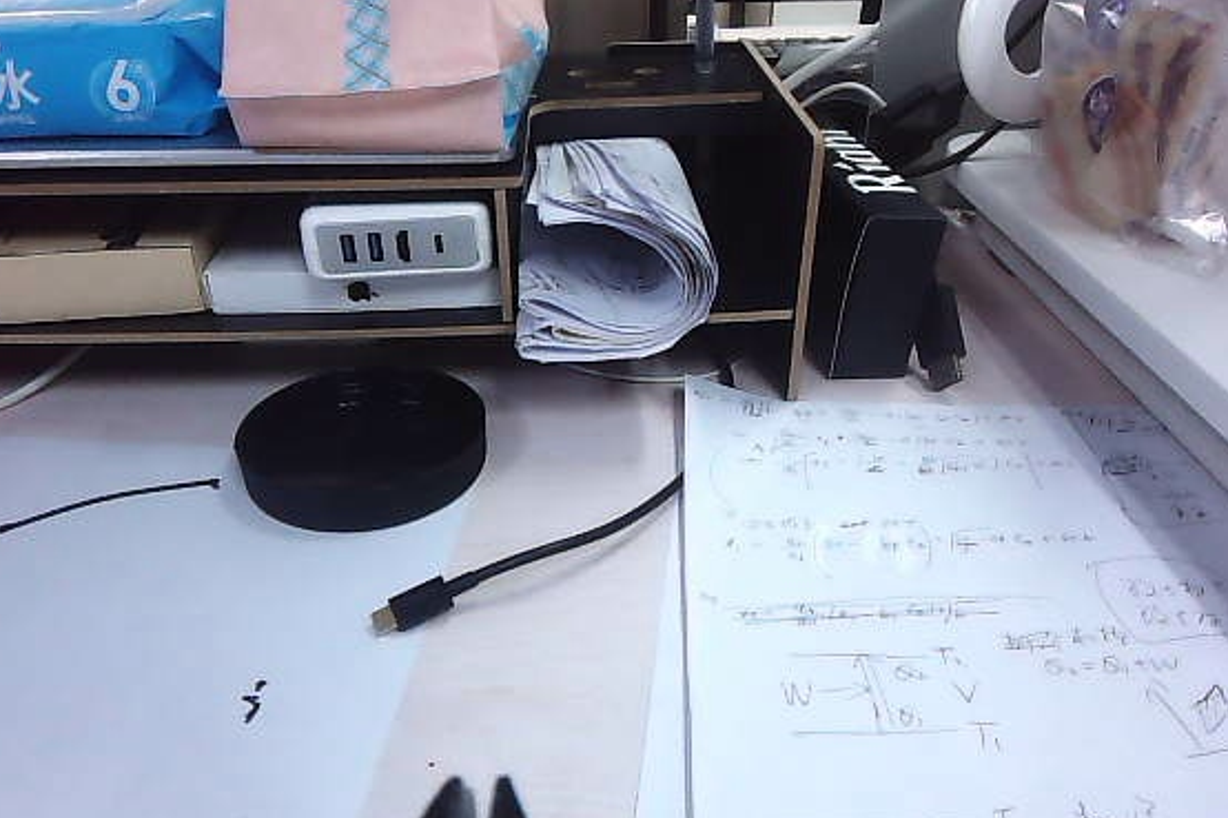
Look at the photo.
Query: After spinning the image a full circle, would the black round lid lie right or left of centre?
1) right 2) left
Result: 2
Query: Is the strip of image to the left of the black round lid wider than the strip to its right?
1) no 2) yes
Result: 1
